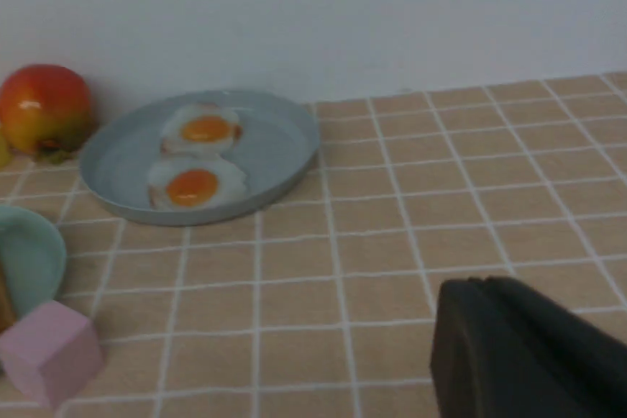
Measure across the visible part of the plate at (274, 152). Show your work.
Actual size ≈ 18.4 cm
Edge pixels: (84, 179), (319, 135)
Size in the image = √((319 - 84)² + (179 - 135)²) = 239 px
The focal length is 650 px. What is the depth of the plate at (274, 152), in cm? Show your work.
Distance from the camera = focal length · actual size / size in the image = 650 · 18.4 / 239 = 50.0 cm
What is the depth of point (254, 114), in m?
0.564
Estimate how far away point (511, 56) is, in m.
0.554
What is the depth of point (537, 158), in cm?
46.4
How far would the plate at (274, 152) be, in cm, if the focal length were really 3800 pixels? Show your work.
Distance from the camera = focal length · actual size / size in the image = 3800 · 18.4 / 239 = 292.6 cm
